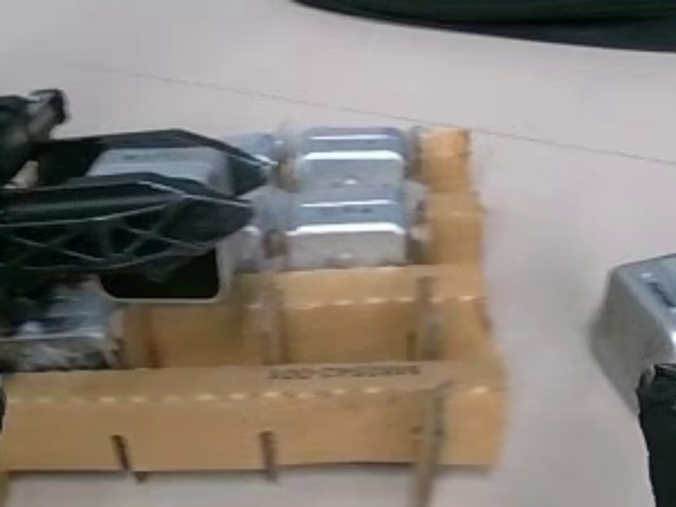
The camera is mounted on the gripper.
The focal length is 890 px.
How far does point (364, 301) lie from the point of view of this shot?
[A] 44.3 centimeters
[B] 28.0 centimeters
[B] 28.0 centimeters
In this picture, how far from the camera is point (39, 375)?
[A] 5.5 centimeters
[B] 11.9 centimeters
[C] 25.7 centimeters
[D] 55.6 centimeters
[C] 25.7 centimeters
Depth check: which is nearer the camera, point (169, 490) or point (659, 452)?
[A] point (169, 490)
[B] point (659, 452)
[B] point (659, 452)
